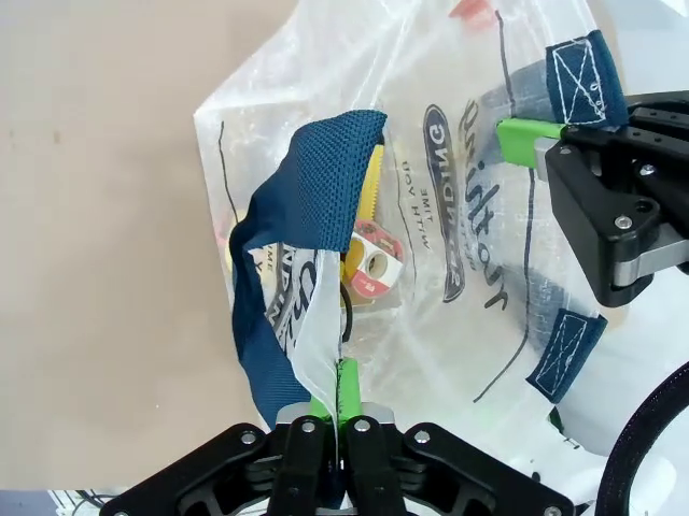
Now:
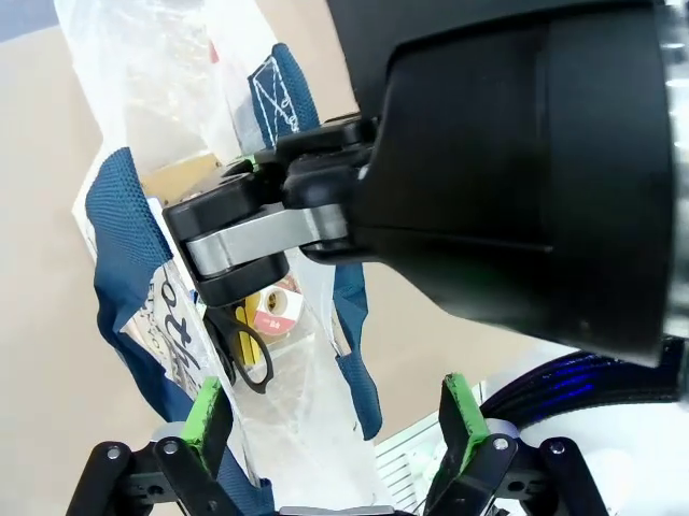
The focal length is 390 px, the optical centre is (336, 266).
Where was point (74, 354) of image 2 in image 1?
[166, 282]
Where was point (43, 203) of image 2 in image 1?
[152, 125]
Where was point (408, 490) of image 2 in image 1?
hidden
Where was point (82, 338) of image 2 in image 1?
[177, 266]
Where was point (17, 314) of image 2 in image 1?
[108, 235]
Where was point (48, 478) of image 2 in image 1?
[112, 408]
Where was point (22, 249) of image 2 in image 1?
[122, 169]
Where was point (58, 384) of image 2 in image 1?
[143, 311]
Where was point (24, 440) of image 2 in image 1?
[93, 366]
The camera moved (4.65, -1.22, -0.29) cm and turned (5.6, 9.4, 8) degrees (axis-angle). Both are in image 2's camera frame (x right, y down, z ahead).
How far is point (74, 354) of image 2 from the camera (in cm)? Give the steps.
Same point in image 1: (166, 282)
Lens distortion: too large to triangulate
Estimated depth ≈ 32.3 cm
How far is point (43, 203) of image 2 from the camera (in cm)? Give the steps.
Same point in image 1: (152, 125)
Lens distortion: too large to triangulate
Estimated depth ≈ 30.1 cm
